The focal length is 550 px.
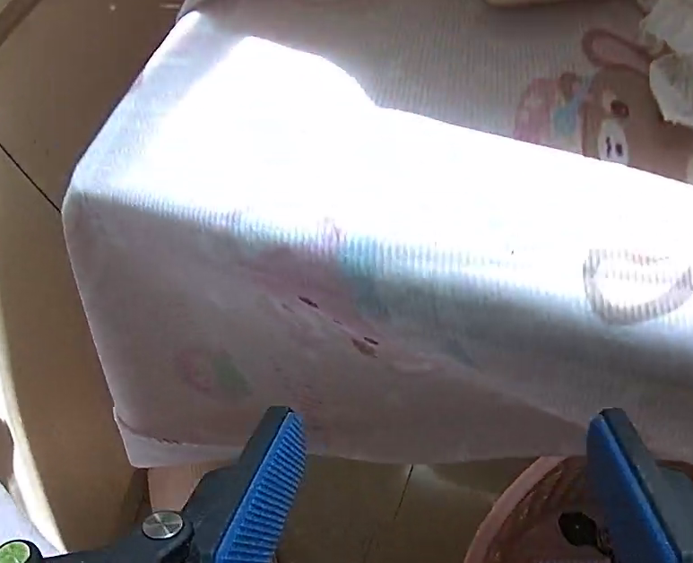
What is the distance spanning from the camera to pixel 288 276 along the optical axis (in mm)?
136

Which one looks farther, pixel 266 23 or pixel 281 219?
pixel 266 23

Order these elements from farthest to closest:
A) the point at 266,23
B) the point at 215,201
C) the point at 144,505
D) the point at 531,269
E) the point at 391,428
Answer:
1. the point at 144,505
2. the point at 391,428
3. the point at 266,23
4. the point at 215,201
5. the point at 531,269

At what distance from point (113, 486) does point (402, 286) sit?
17.94 inches

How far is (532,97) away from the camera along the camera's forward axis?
0.14 m

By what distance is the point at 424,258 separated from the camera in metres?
0.12

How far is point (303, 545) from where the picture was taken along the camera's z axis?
49.3 cm

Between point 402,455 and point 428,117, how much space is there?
136 millimetres

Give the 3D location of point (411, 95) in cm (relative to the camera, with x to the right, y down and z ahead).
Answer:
(1.7, -5.2, 14.6)

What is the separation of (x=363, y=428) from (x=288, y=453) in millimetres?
105

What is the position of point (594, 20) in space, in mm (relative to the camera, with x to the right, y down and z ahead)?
(78, -86, 152)

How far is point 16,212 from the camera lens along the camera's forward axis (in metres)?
0.30

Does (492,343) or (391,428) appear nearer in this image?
(492,343)

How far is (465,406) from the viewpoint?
0.19m

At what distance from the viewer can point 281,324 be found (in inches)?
6.90

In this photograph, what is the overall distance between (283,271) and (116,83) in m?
0.30

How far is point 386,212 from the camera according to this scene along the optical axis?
0.424 feet

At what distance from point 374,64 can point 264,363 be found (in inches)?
4.30

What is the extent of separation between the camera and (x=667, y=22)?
13.0 centimetres

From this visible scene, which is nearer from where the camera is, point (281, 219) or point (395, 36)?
point (281, 219)

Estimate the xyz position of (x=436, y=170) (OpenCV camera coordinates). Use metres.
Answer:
(0.022, -0.027, 0.133)

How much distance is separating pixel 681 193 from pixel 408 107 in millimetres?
76

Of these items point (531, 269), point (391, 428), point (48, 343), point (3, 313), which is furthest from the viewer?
point (48, 343)
